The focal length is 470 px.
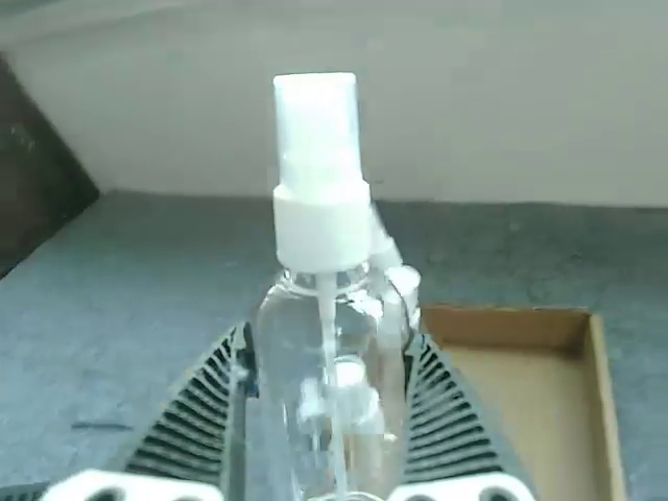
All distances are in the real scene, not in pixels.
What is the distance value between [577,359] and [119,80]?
559mm

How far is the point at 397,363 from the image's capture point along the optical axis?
0.372 ft

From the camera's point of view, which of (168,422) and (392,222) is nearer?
(168,422)

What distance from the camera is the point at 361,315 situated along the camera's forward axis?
10.7cm

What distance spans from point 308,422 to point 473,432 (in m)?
0.043

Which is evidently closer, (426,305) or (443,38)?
(426,305)

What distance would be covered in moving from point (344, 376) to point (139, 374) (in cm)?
37.1

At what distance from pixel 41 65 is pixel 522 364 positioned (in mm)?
649

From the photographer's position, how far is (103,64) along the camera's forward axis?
548 millimetres

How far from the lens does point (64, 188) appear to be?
68.7 cm

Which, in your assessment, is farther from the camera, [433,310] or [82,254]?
[82,254]

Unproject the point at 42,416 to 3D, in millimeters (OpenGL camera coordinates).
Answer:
(-267, -146, -414)

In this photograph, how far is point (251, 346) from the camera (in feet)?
0.386

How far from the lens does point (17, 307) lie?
55.3 centimetres

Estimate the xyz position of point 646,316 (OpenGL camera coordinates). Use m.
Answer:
(0.214, -0.047, -0.336)

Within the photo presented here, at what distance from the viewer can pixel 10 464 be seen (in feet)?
1.256

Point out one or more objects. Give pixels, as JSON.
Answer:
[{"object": "clear bottle", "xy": [319, 342]}]

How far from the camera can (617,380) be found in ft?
1.009
